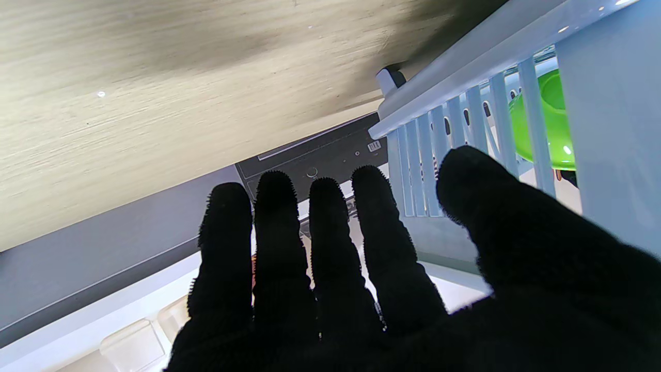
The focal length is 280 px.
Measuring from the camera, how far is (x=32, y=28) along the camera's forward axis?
9.7cm

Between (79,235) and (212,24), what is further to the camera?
(79,235)

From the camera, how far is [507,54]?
6.15 inches

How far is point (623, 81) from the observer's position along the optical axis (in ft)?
0.415

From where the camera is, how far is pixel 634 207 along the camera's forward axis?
12.4 cm

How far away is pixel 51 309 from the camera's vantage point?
424 mm

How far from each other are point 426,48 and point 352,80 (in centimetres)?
8.7

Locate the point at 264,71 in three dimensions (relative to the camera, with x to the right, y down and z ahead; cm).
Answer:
(-4.8, -8.1, 20.1)

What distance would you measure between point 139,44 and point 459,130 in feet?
0.668

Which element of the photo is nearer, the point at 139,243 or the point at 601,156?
the point at 601,156

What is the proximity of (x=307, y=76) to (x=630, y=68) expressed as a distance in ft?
0.656

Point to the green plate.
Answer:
[549, 123]

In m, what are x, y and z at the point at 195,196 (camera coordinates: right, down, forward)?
(-0.246, 0.021, 0.504)

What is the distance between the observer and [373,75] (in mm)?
319

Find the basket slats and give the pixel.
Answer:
[465,135]

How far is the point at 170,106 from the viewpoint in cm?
19.3

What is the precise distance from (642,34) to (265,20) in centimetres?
17.6

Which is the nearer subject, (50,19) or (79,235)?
(50,19)

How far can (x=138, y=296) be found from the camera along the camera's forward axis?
452mm
